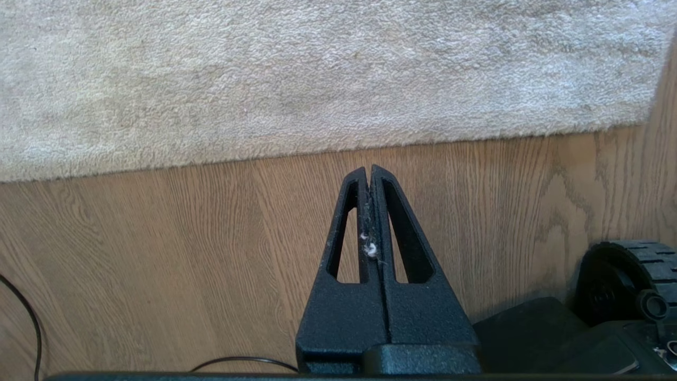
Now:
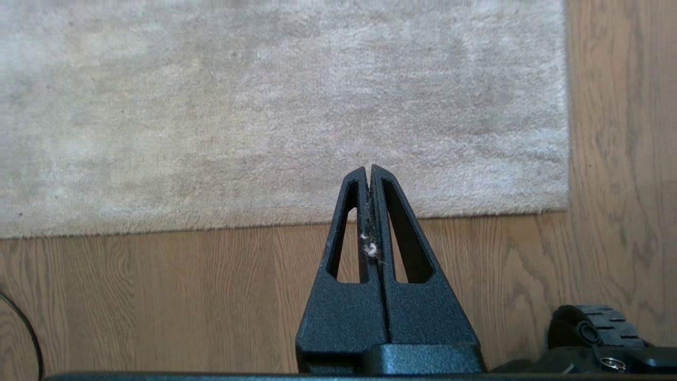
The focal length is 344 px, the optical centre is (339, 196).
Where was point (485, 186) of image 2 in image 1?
[536, 97]
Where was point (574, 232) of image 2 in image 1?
[643, 151]
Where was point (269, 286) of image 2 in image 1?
[257, 227]
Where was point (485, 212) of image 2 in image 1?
[531, 134]
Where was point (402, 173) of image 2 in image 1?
[420, 82]
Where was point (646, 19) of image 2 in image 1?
out of view
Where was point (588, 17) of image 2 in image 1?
out of view
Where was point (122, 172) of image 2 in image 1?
[34, 99]
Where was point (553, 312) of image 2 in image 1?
[591, 244]
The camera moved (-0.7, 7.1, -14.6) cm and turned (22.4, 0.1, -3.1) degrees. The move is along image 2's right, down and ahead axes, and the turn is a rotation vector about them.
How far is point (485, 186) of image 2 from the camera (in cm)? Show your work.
Same point in image 1: (536, 97)
Lens distortion: small
Corrected for the turn = (536, 97) rotated by (-22.4, -0.1, 3.1) degrees = (531, 245)
Disparity in y = 245 - 186 = 59 px
Pixels from centre = 245 - 196 = 49 px
Depth = (focal length · move down - pixels from centre · move ahead) / disparity = (344 · 7.1 - 49 · (-14.6)) / 59 = (2442.4 - (-715.4)) / 59 = 3157.8 / 59 = 53.5 cm
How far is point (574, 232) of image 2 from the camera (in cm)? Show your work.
Same point in image 1: (643, 151)
Lens distortion: small
Corrected for the turn = (643, 151) rotated by (-22.4, -0.1, 3.1) degrees = (651, 305)
Disparity in x = 651 - 574 = 77 px
Pixels from centre = 651 - 339 = 312 px
Depth = (focal length · move right - pixels from centre · move ahead) / disparity = (344 · (-0.7) - 312 · (-14.6)) / 77 = (-240.8 - (-4555.2)) / 77 = 4314.4 / 77 = 56.0 cm
